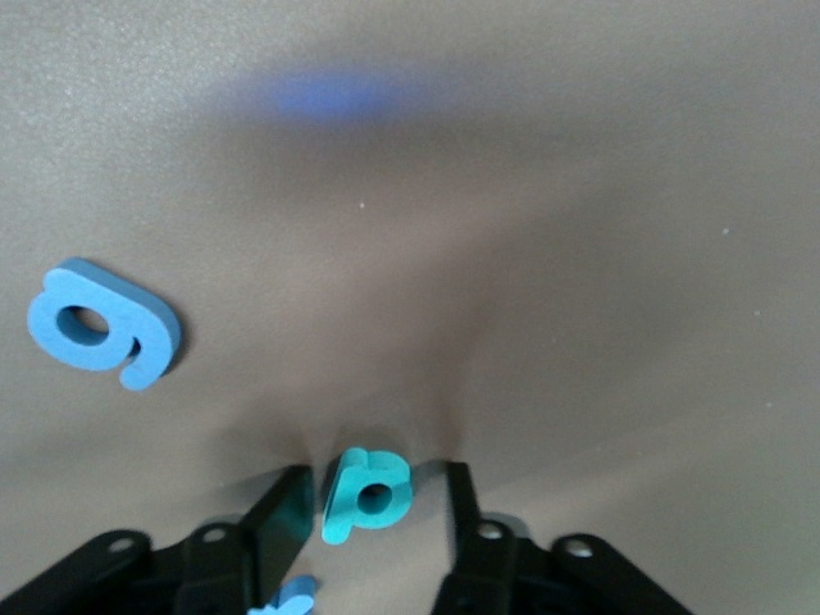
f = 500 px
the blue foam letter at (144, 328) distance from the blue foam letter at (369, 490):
8 centimeters
